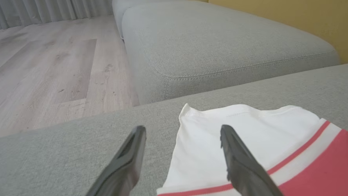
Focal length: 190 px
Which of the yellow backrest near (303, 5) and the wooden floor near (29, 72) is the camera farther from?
the wooden floor
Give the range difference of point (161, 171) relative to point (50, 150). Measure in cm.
-4.1 centimeters
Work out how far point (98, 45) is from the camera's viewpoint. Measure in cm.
183.1 centimeters
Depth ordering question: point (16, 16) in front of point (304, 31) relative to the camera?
nope
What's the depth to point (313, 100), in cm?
23.4 centimeters
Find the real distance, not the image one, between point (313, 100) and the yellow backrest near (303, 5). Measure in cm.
60.1 centimeters
